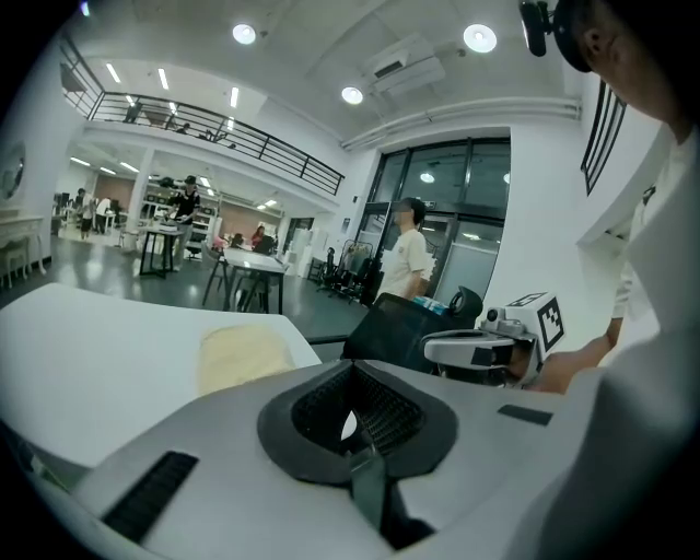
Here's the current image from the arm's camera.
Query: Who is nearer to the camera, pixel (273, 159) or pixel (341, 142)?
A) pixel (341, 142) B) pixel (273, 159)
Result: B) pixel (273, 159)
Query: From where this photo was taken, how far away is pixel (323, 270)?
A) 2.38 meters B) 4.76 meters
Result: B) 4.76 meters
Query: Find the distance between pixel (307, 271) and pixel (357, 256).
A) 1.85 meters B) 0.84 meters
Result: A) 1.85 meters
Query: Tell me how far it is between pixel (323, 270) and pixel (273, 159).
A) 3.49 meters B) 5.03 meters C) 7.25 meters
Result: A) 3.49 meters
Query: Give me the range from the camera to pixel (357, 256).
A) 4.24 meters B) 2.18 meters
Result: A) 4.24 meters
